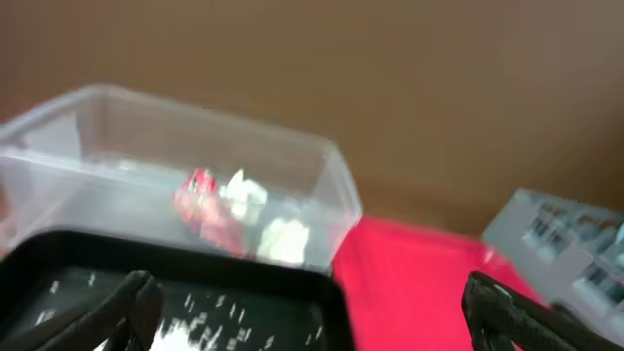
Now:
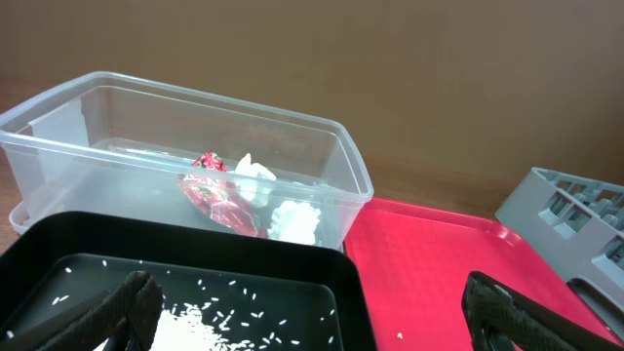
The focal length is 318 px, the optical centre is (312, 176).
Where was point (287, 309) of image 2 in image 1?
[274, 326]
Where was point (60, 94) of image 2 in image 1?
[56, 108]
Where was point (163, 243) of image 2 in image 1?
[151, 259]
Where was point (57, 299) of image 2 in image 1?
[43, 313]
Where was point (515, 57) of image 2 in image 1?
[499, 84]
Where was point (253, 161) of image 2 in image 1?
[245, 178]
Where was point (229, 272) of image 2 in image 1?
[218, 288]
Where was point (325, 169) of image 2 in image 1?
[315, 188]
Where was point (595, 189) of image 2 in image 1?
[577, 211]
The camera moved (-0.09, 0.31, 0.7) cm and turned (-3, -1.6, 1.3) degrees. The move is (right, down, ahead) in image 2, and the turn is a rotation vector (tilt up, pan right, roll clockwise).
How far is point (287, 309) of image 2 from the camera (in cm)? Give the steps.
Same point in image 1: (274, 326)
Lens distortion: small
With the camera's turn undone = (274, 326) rotated by (3, 1.6, -1.3) degrees = (287, 306)
Parallax in y = 306 - 309 = -3 px, too small to triangulate
Depth by eye ~ 28.3 cm
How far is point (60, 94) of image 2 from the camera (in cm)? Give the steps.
Same point in image 1: (56, 108)
Lens distortion: small
With the camera's turn undone = (56, 108) rotated by (3, 1.6, -1.3) degrees = (66, 98)
Parallax in x = 66 - 60 = 6 px, too small to triangulate
Depth by eye ~ 30.5 cm
